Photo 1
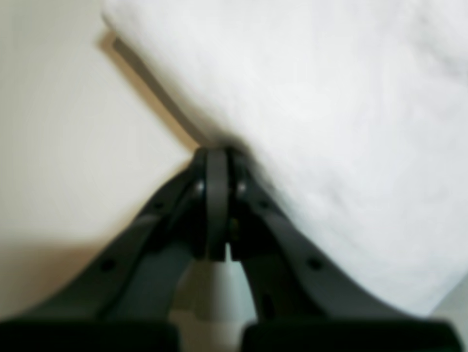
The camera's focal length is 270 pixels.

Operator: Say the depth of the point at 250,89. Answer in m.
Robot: 0.12 m.
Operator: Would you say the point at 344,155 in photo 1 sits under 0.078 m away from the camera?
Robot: No.
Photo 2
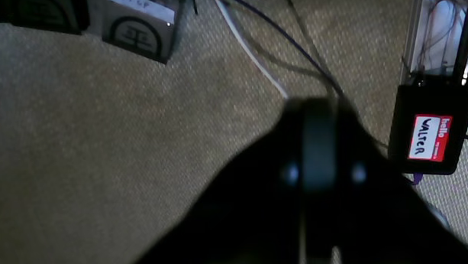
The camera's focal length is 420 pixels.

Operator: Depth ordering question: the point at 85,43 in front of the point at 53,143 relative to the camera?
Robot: Yes.
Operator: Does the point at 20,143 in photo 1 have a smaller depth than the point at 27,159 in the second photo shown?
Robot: Yes.
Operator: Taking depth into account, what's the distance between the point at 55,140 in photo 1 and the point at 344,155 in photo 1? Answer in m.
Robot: 0.14 m.
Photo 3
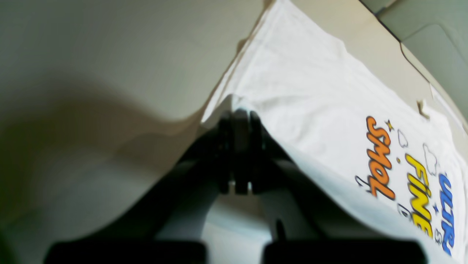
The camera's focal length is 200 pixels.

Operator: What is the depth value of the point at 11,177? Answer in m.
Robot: 0.12 m.
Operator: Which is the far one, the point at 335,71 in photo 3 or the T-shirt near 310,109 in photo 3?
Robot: The point at 335,71 in photo 3.
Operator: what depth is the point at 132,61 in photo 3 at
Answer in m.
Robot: 0.18 m.
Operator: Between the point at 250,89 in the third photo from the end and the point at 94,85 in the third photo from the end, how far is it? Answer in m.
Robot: 0.08 m.
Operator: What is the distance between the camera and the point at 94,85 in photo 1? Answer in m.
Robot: 0.13 m.
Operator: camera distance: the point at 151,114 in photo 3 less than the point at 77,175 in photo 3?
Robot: No.
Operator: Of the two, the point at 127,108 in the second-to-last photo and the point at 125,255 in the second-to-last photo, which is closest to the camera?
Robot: The point at 127,108 in the second-to-last photo.
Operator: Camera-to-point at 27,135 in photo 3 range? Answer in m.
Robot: 0.13 m.
